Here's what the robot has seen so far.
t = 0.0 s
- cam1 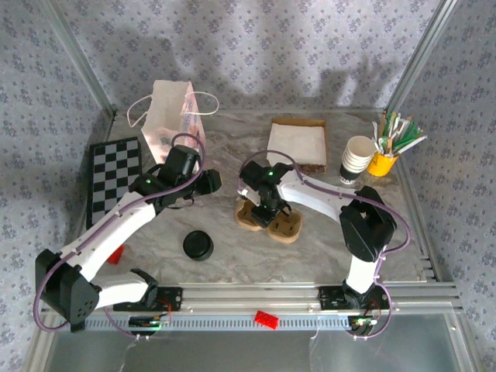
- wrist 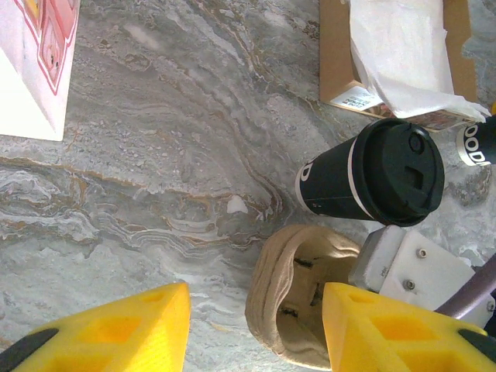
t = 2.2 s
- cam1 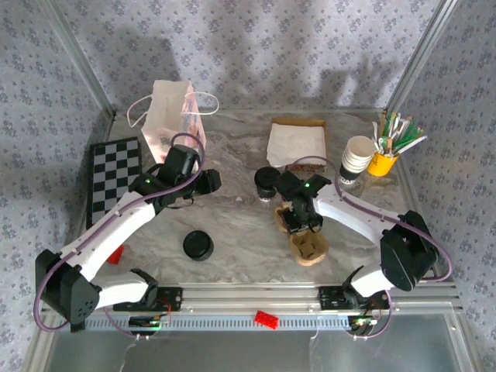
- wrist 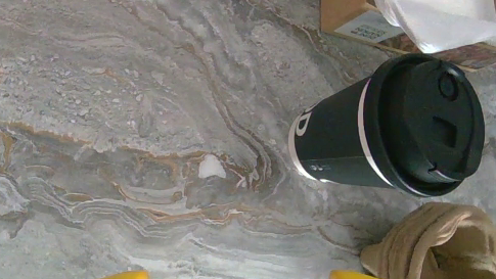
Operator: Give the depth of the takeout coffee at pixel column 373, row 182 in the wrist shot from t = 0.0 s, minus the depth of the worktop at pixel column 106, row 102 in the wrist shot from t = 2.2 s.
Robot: -4.6 centimeters
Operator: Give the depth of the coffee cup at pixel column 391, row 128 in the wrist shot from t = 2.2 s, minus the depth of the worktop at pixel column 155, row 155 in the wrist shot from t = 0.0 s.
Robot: -4.6 centimeters
